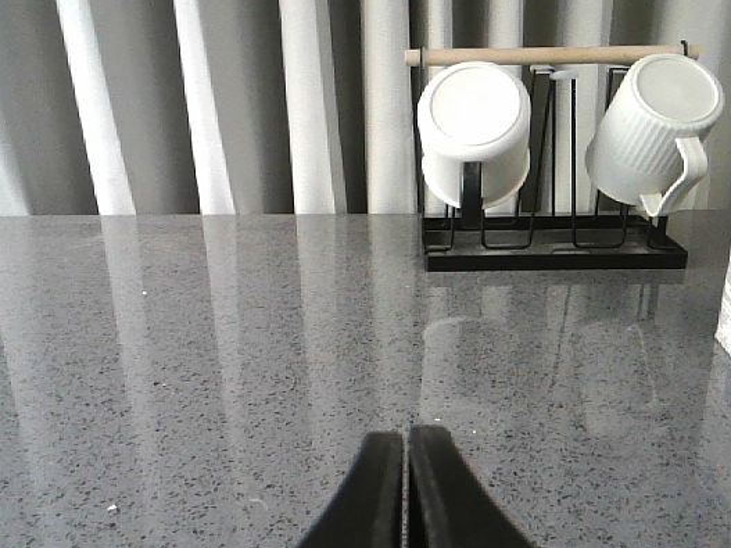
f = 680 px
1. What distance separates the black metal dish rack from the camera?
about 65.5cm
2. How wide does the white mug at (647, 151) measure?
about 8.5cm
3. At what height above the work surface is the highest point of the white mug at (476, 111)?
about 15.9cm
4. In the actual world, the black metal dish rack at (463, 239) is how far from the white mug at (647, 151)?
about 19.6cm
